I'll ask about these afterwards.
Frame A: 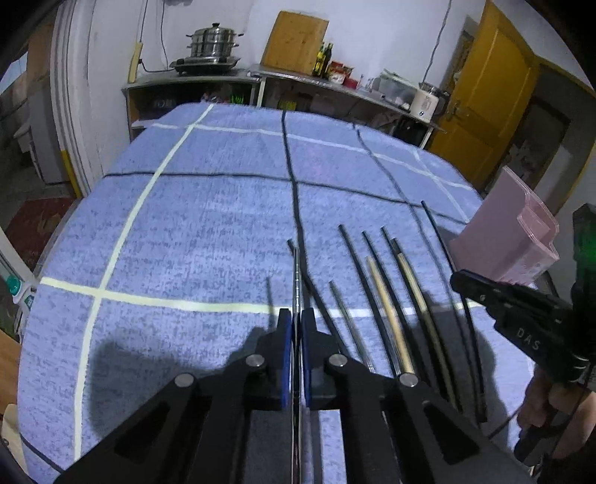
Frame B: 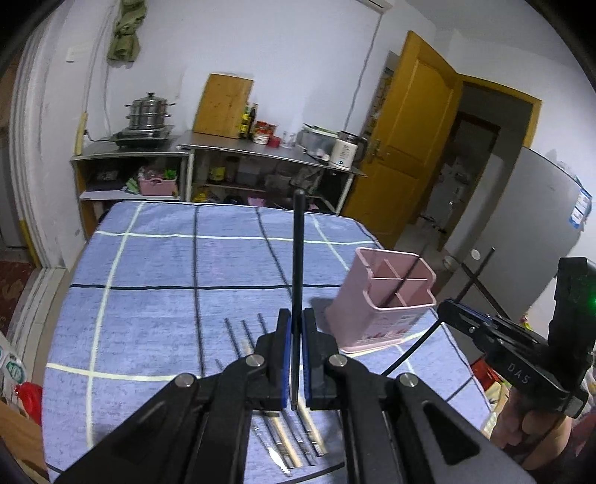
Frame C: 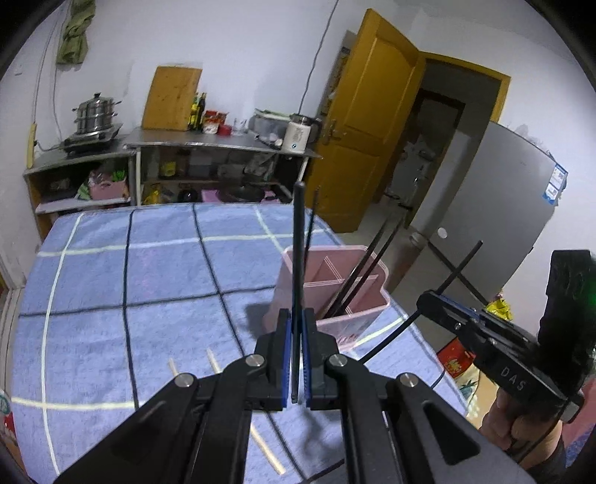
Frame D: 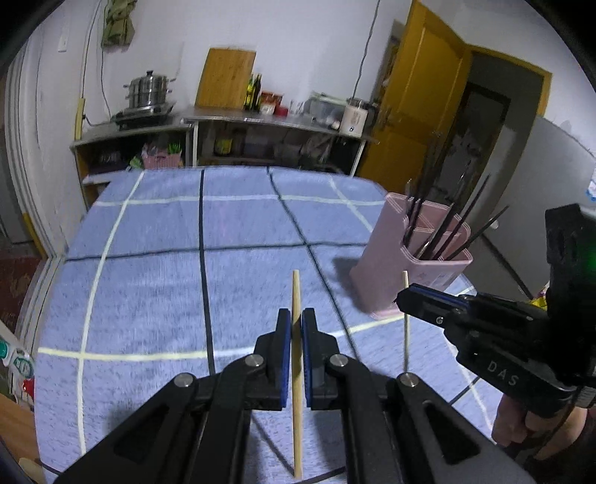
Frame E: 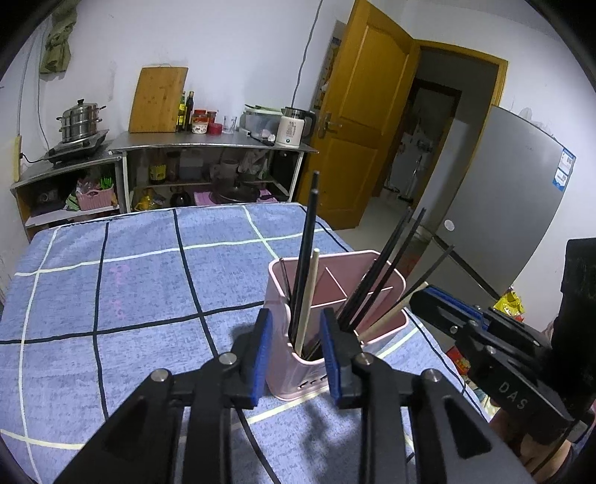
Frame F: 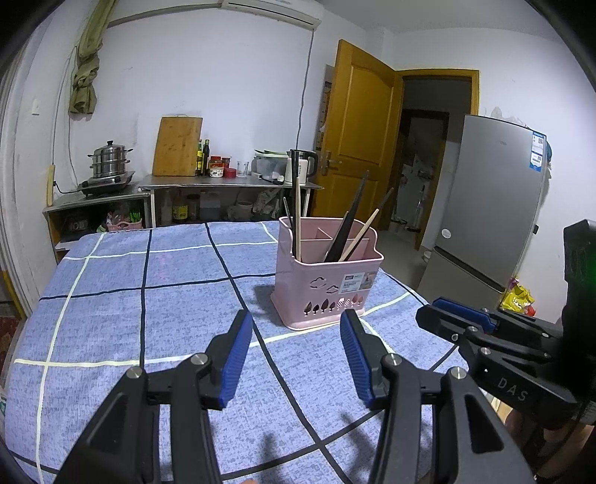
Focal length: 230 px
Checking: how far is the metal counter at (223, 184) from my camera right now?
47.5 in.
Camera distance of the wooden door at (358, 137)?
62.6 in.
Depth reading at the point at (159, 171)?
51.9 in.
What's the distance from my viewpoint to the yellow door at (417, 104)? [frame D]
48.1 in.
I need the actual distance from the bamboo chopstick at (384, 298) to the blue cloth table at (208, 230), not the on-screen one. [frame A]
6.3 in.
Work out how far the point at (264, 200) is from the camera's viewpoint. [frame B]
61.6 in.
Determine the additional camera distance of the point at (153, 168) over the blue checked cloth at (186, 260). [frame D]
26.9 in.
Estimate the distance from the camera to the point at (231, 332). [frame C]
12.5 in.
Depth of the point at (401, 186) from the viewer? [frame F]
132.3 in.
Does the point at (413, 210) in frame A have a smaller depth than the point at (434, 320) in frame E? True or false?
False.
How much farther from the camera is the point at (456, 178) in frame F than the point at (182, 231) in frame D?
22.7 in.
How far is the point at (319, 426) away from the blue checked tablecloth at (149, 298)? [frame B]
12.2 in.
